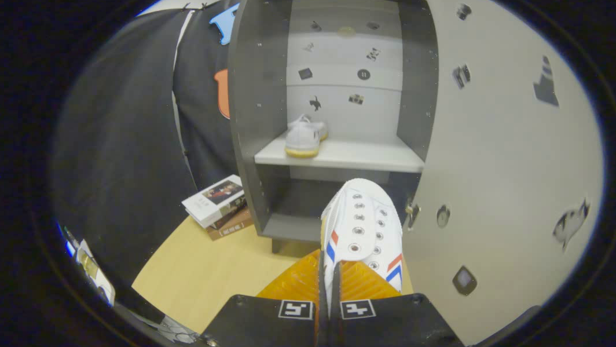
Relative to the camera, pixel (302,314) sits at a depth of 2.3 inches.
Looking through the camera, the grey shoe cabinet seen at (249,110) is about 13.4 inches away.
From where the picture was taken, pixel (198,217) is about 20.6 inches away.
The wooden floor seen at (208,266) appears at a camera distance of 18.0 inches.
